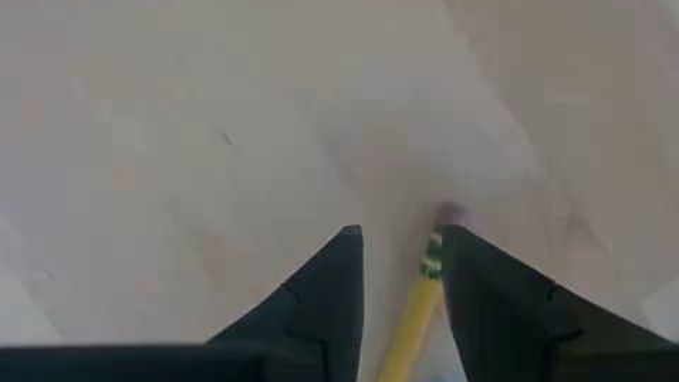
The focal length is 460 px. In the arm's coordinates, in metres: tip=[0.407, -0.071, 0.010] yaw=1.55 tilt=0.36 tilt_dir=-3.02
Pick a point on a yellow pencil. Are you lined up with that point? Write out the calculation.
Yellow pencil: at (408, 323)
Spot straight below the gripper: (405, 247)
Gap right in the picture ~ 0.000 m
Gap up in the picture ~ -0.020 m
Picture right, in the arm's axes = (cos(yaw), sin(yaw)) = (cos(1.55), sin(1.55)) = (0.021, 1.000)
Picture up, in the arm's axes = (-sin(yaw), cos(yaw)) = (-1.000, 0.021)
Move = gap right * picture right + gap up * picture up = 0.000 * (0.021, 1.000) + (-0.020) * (-1.000, 0.021) = (0.020, 0.000) m
New position = tip + move = (0.407, -0.071) + (0.020, 0.000) = (0.427, -0.071) m
Distance to move = sqrt(0.020**2 + 0.000**2) = 0.02000 m
Lined up (within 0.02 m)? 0.02000 >= 0.02, so no
